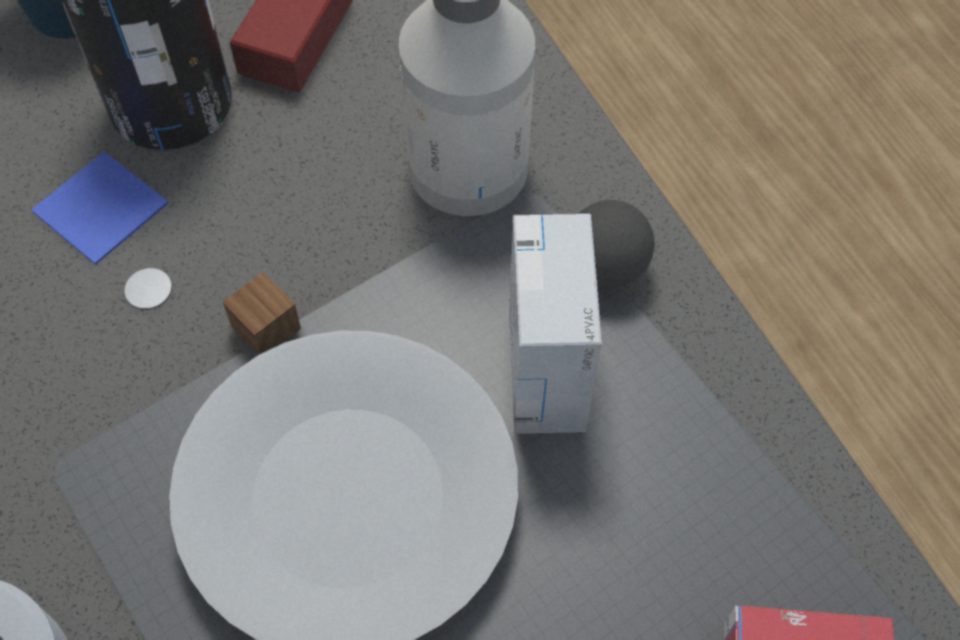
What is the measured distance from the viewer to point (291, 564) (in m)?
0.55

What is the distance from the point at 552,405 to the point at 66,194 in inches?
11.05

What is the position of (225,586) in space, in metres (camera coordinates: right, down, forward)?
(-0.107, 0.113, 0.530)

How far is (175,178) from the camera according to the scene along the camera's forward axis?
65.4 centimetres

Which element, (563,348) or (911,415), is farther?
(911,415)

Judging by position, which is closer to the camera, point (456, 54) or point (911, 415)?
point (456, 54)

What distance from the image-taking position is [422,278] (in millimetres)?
623

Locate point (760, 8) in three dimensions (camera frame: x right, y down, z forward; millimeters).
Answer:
(408, -454, 1828)

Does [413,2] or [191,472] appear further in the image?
[413,2]

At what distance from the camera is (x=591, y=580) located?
21.59 inches

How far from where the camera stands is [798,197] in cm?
166.5

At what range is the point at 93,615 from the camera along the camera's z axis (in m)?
0.54

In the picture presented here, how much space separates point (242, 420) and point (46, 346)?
0.11 meters

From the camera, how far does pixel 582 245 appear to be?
0.53 m

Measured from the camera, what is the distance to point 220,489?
557 millimetres

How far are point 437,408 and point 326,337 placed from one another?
6.2cm

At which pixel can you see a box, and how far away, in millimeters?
(553,322), 511 millimeters

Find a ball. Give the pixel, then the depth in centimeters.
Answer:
(619, 242), 58.7 centimeters

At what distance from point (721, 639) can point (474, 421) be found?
0.468 ft
